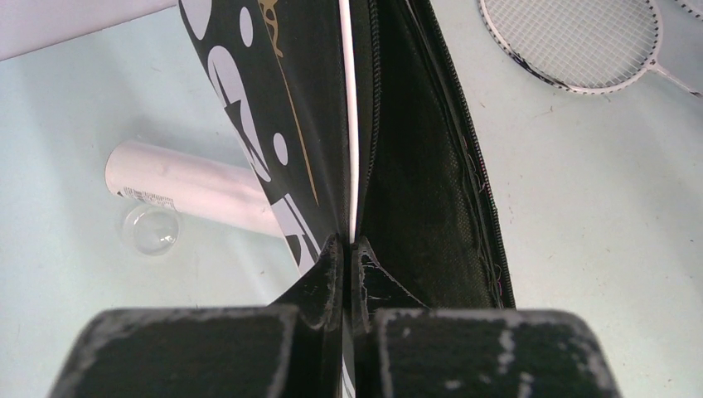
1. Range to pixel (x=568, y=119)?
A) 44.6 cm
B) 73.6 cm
A
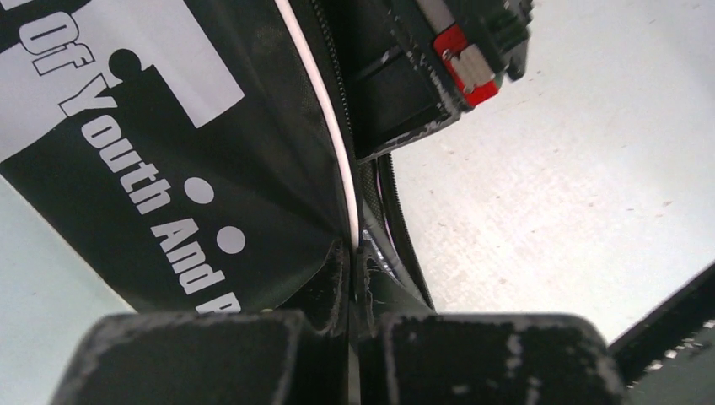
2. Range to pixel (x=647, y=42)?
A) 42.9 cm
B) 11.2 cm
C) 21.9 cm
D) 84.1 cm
C
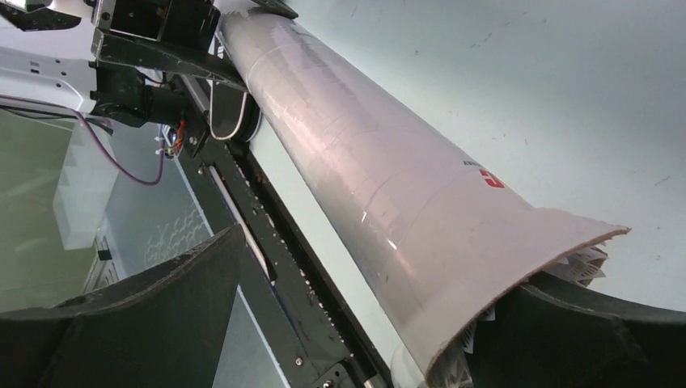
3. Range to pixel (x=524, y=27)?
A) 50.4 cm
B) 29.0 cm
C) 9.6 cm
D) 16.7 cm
B
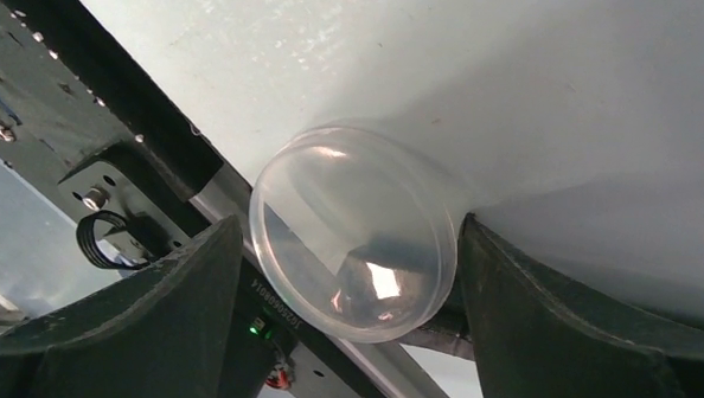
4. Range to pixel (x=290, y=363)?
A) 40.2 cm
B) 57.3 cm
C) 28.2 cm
C
